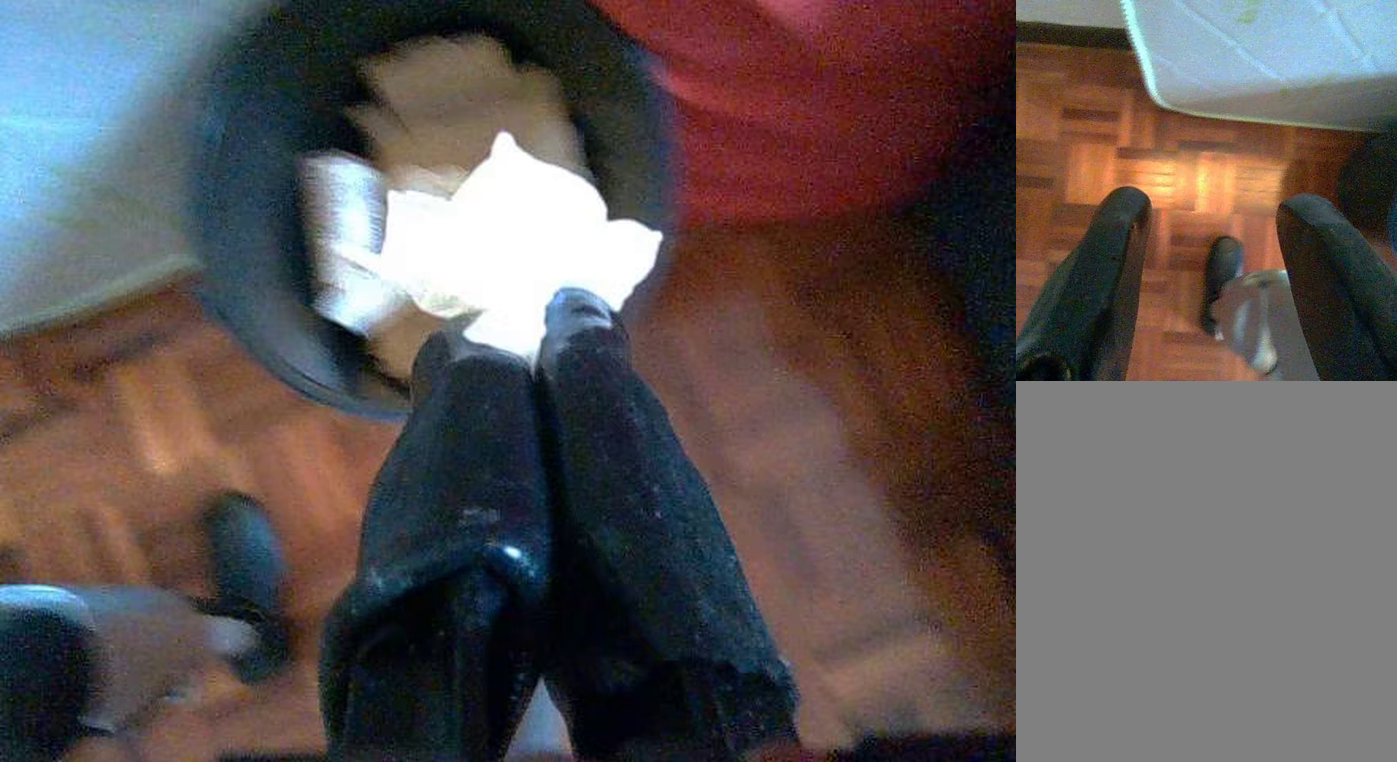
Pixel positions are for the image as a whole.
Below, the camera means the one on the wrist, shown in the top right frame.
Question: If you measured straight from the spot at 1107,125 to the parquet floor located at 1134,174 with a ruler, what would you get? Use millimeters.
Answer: Somewhere around 118 mm.

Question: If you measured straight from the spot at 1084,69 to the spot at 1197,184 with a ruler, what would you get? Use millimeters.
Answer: Somewhere around 346 mm.

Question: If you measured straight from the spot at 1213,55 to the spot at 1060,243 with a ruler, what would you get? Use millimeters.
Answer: Somewhere around 480 mm.

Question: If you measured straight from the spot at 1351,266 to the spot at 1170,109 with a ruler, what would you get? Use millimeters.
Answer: Somewhere around 630 mm.

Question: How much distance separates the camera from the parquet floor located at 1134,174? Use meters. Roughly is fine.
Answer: The camera is 0.66 m from the parquet floor located at 1134,174.

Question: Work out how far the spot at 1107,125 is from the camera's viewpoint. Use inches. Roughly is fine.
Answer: It's 26 in away.

